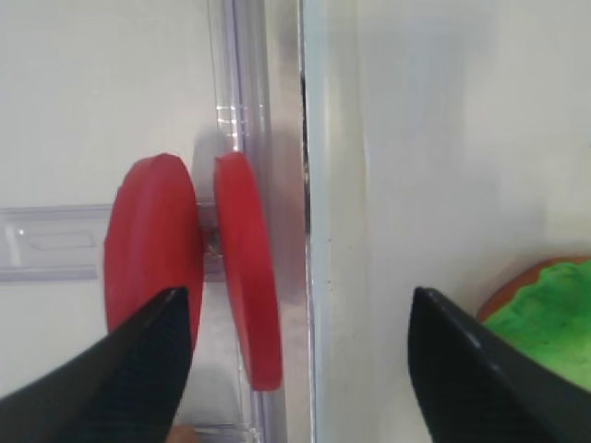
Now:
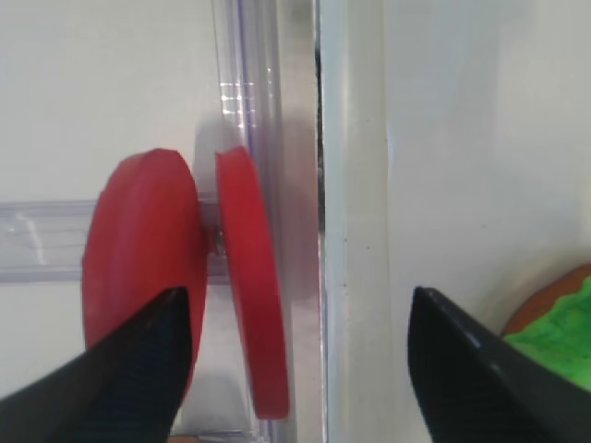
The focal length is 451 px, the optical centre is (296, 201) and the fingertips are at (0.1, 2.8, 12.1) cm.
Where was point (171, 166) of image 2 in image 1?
[175, 171]
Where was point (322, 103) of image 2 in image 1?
[307, 116]
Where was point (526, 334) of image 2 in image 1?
[490, 322]
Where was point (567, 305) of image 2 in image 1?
[526, 295]
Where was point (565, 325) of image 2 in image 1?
[525, 313]
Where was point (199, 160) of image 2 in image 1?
[196, 168]
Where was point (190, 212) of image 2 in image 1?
[190, 215]
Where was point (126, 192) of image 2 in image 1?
[140, 192]
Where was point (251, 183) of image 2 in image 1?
[249, 183]
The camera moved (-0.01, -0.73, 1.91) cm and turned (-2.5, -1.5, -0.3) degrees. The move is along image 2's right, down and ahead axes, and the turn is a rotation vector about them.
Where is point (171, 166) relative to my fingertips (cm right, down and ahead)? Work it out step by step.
Match in image 1: (175, 171)
Lens distortion: small
Corrected for the turn = (175, 171) rotated by (2.5, 1.5, 0.3) degrees = (187, 151)
Shift in x = 187 - 171 = 16 px
Pixels from centre = 187 - 296 = -109 px
Depth = (focal length * move right - pixels from centre * move ahead) / shift = (451 * (-0.01) - (-109) * 1.91) / 16 = (-4.51 - (-208.19)) / 16 = 203.68 / 16 = 12.7 cm
Right of the camera = (x - centre x) * depth / focal length = (171 - 296) * 12.7 / 451 = -3.5 cm
Down from the camera = (y - centre y) * depth / focal length = (166 - 201) * 12.7 / 451 = -1.0 cm
Offset = (right, down, depth) - fingertips = (-3.5, -1.0, 12.7) - (0.1, 2.8, 12.1) = (-3.6, -3.8, 0.6) cm
Between the fingers? no
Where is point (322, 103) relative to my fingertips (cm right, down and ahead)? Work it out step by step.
Match in image 1: (307, 116)
Lens distortion: small
Corrected for the turn = (307, 116) rotated by (2.5, 1.5, 0.3) degrees = (319, 95)
Shift in y = 95 - 103 = -8 px, too small to triangulate
Depth by eye ≈ 16.7 cm
Right of the camera = (x - centre x) * depth / focal length = (322 - 296) * 16.7 / 451 = 1.0 cm
Down from the camera = (y - centre y) * depth / focal length = (103 - 201) * 16.7 / 451 = -3.6 cm
Offset = (right, down, depth) - fingertips = (1.0, -3.6, 16.7) - (0.1, 2.8, 12.1) = (0.9, -6.4, 4.6) cm
Between the fingers? no
